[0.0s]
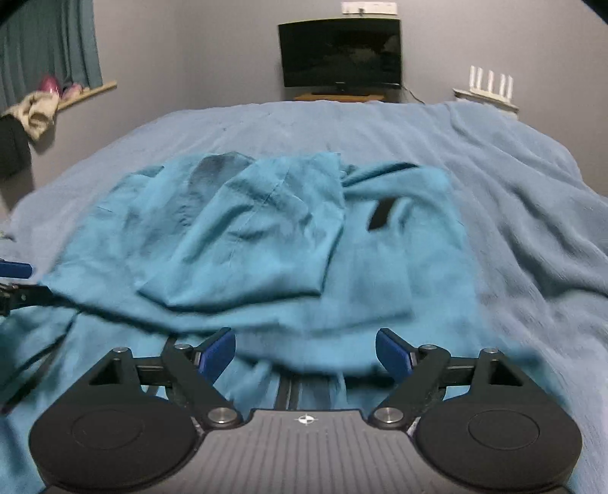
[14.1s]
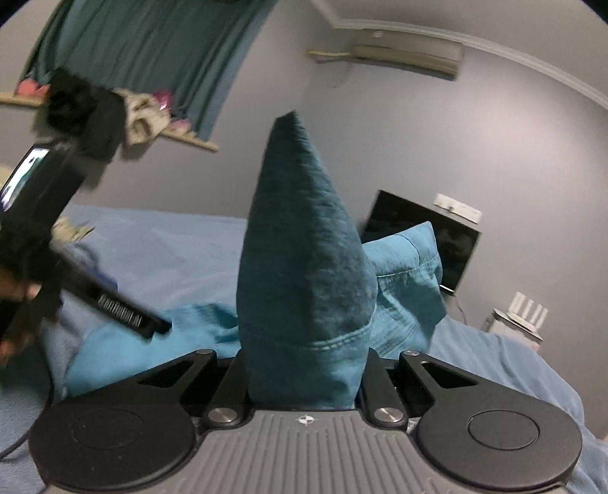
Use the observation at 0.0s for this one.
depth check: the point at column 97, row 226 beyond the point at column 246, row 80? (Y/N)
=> N
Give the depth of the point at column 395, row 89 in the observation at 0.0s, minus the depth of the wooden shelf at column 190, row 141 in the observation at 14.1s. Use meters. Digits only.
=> -0.39
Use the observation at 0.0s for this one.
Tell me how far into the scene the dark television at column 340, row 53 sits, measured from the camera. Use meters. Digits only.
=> 1.40
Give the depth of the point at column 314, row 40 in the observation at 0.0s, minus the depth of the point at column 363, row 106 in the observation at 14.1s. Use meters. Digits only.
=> -0.64
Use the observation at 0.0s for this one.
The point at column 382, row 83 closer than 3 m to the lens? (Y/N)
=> Y
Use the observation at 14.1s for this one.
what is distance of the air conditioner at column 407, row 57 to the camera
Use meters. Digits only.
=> 1.77
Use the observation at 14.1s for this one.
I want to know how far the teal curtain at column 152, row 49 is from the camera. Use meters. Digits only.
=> 1.31
